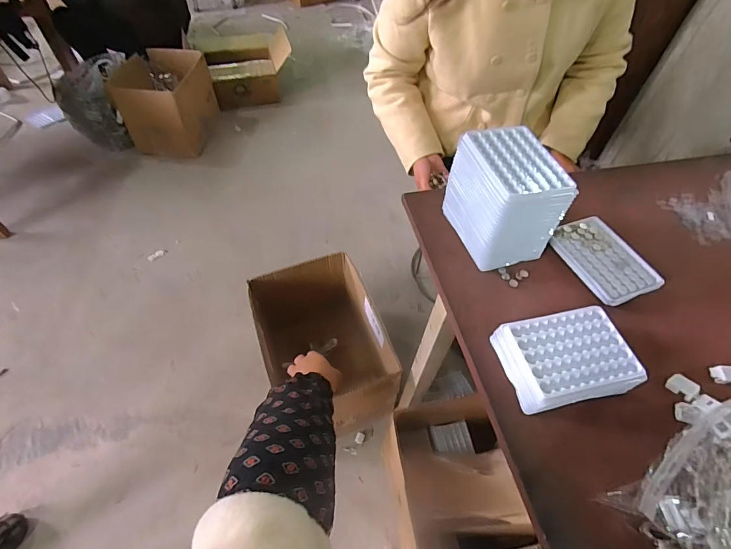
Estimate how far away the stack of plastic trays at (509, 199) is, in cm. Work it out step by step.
Opposite edges: (508, 127), (508, 266)
True span ≈ 18.3 cm
Span in pixels = 266 - 127 = 139 px
Focal length ≈ 380 px
Depth = focal length * true span / span in pixels = 380 * 18.3 / 139 = 50.0 cm
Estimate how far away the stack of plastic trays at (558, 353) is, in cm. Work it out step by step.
Opposite edges: (505, 374), (629, 346)
True span ≈ 14.0 cm
Span in pixels = sqrt((629 - 505)^2 + (374 - 346)^2) = 127 px
Depth = focal length * true span / span in pixels = 380 * 14.0 / 127 = 41.9 cm
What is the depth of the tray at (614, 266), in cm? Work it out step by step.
Opposite edges: (566, 223), (639, 296)
True span ≈ 14.1 cm
Span in pixels = sqrt((639 - 566)^2 + (296 - 223)^2) = 103 px
Depth = focal length * true span / span in pixels = 380 * 14.1 / 103 = 52.0 cm
